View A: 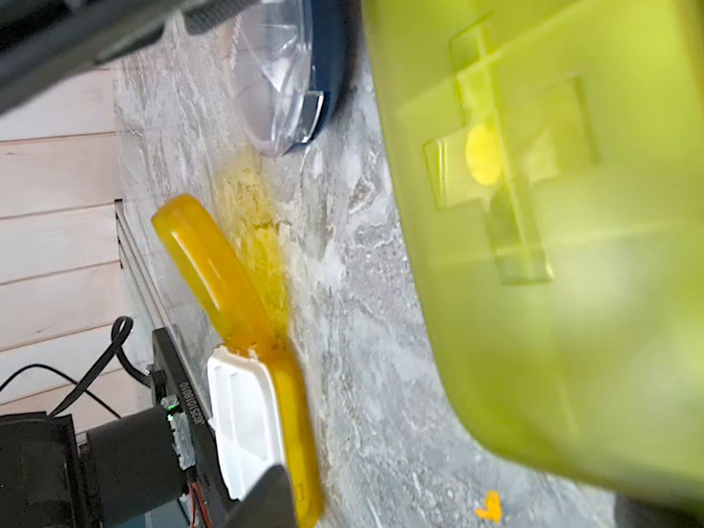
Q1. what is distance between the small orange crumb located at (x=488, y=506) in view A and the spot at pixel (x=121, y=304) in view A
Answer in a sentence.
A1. That's roughly 0.666 m.

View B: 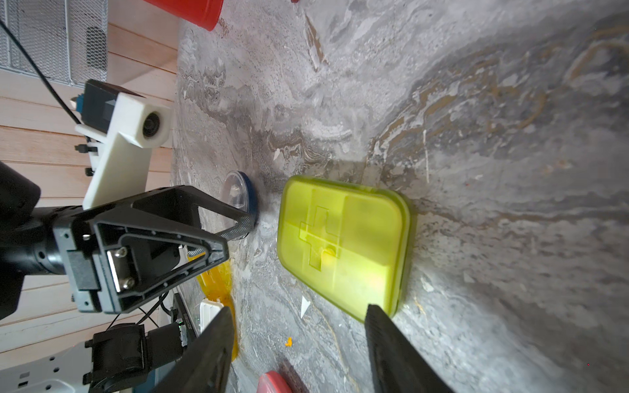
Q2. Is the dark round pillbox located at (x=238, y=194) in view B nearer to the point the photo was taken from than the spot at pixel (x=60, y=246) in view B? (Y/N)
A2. N

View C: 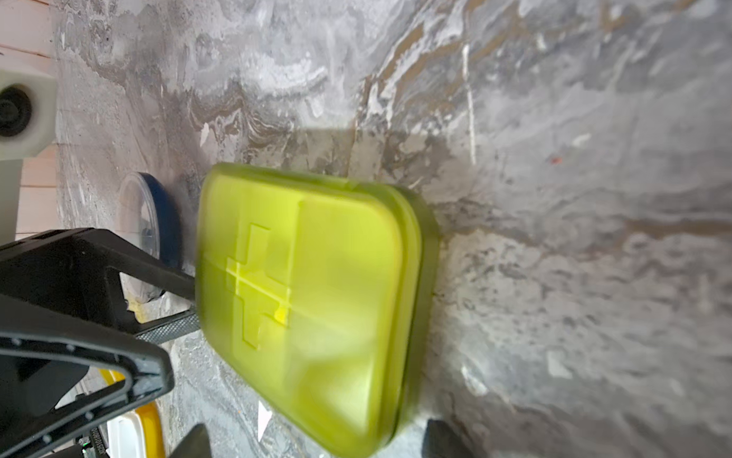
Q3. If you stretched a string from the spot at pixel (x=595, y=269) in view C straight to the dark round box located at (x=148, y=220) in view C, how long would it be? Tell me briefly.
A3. About 0.205 m, straight-line.

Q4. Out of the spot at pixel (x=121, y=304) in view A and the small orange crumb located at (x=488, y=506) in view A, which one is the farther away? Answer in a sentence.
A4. That would be the spot at pixel (x=121, y=304) in view A.

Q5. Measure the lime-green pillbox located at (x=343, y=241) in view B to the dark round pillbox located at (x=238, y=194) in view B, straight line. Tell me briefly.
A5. Around 0.158 m, point to point.

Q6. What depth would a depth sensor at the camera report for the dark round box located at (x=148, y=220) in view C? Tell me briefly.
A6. 0.189 m.

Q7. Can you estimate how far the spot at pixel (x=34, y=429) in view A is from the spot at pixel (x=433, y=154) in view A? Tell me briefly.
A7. About 0.381 m apart.

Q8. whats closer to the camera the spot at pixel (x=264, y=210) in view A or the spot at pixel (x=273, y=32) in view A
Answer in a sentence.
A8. The spot at pixel (x=273, y=32) in view A sits closer.

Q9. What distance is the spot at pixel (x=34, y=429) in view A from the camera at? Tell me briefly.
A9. 0.406 m or so.

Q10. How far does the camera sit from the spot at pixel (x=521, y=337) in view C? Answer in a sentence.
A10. It's roughly 0.085 m from the lens.

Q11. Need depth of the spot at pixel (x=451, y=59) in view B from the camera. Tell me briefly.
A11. Looks like 0.109 m.

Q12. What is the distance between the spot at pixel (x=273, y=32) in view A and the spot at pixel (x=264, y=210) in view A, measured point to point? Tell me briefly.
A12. roughly 0.093 m

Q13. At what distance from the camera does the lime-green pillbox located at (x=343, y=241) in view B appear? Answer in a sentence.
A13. It's roughly 0.130 m from the lens.

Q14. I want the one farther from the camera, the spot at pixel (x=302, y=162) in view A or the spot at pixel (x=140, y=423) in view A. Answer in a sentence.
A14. The spot at pixel (x=140, y=423) in view A lies farther out.

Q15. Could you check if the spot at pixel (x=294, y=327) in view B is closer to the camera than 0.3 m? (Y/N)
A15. Y

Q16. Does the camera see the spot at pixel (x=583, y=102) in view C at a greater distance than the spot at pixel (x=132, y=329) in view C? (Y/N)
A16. N

